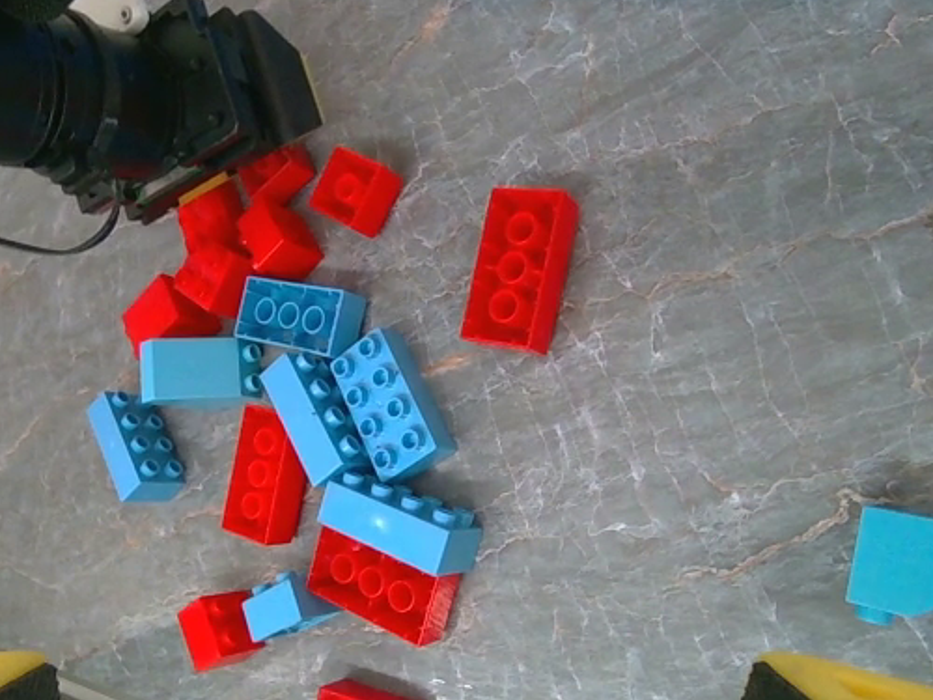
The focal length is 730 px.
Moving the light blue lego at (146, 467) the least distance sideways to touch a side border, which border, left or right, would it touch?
left

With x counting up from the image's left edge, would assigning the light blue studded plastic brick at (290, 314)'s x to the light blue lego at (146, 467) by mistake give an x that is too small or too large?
too large

